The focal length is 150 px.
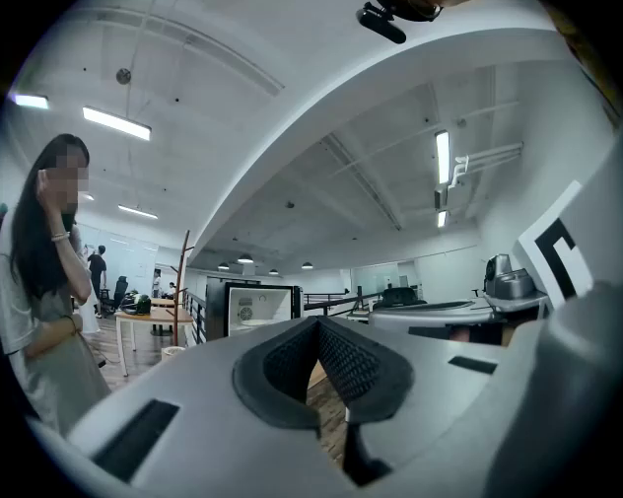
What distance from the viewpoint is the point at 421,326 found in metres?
0.083

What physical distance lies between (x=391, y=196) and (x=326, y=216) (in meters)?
1.885

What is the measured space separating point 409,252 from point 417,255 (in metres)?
0.297

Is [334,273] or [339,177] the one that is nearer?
[339,177]

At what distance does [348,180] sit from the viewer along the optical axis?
9.798 ft

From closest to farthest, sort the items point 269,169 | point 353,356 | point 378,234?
point 353,356 < point 269,169 < point 378,234

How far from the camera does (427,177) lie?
256.7 centimetres

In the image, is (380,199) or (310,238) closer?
(380,199)

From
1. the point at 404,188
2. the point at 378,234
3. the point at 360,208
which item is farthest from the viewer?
the point at 378,234

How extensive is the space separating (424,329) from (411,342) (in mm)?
33

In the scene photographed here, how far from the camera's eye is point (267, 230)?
4.729m

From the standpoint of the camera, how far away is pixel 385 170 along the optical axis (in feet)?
8.417

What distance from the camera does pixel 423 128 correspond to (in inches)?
61.00

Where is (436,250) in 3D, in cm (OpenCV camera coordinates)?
(420.3, 8.7, 414.3)

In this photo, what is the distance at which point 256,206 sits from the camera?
3616 millimetres

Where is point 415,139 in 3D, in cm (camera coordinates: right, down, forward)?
(171.8, -180.6, 180.3)

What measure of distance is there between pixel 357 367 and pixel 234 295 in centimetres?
89.9

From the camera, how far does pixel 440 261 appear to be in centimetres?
404.1

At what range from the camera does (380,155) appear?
2230 millimetres

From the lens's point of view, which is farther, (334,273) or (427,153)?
(334,273)

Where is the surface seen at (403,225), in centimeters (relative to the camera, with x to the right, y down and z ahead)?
(337.2, -85.7, 488.2)

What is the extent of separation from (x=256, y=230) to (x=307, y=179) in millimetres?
2516

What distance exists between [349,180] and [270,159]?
7.878 ft
